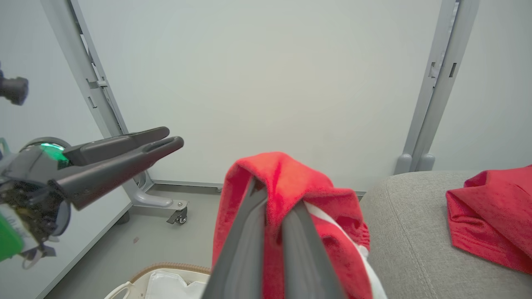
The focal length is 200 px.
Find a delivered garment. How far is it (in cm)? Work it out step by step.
Position in the image: (490, 204)
Endpoints: (489, 170), (489, 260)
Span in the image = 260 - 170 = 90 px
Actual span ≈ 10.2 cm
Depth = focal length × actual span / span in the image = 200 × 10.2 / 90 = 22.7 cm
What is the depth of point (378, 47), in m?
0.497
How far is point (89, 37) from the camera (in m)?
0.587
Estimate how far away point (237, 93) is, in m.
0.613
